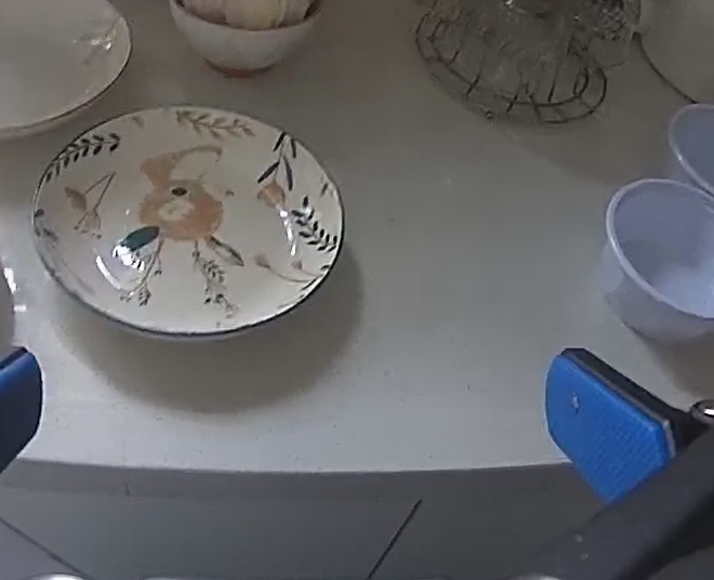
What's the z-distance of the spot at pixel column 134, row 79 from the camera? About 58.3 cm.
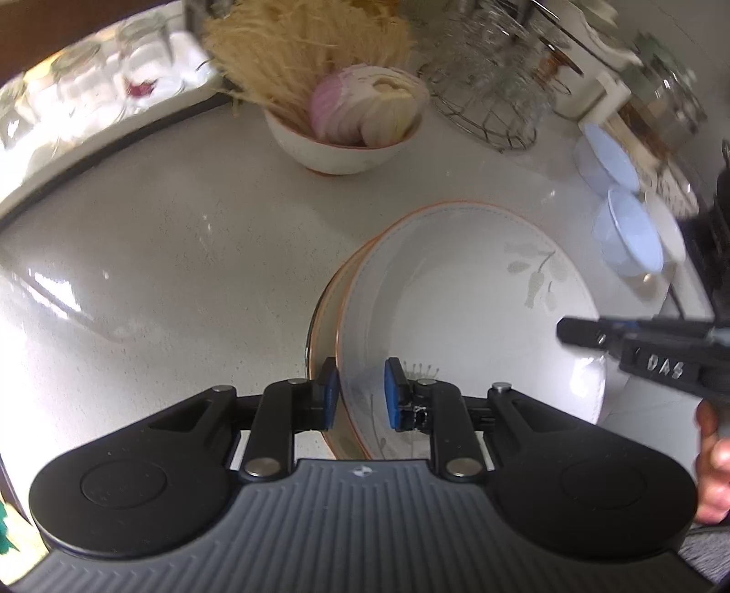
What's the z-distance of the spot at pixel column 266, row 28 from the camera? About 16.4 cm.
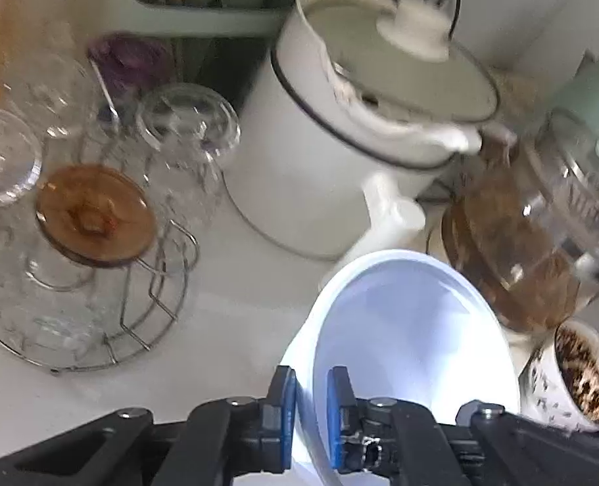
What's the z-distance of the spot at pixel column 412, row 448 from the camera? About 8.3 cm.
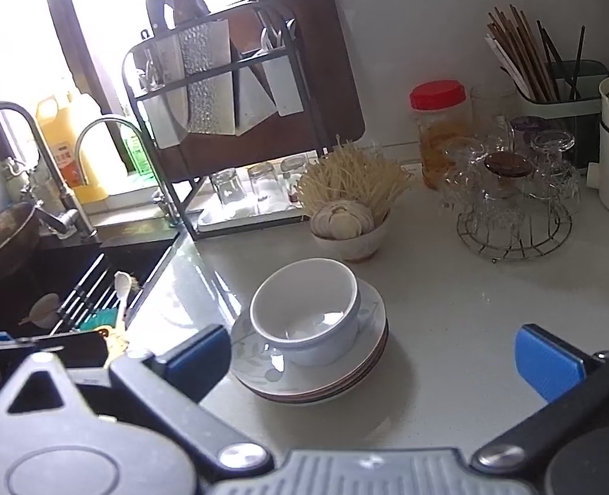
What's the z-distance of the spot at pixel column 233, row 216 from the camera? About 83.5 cm.
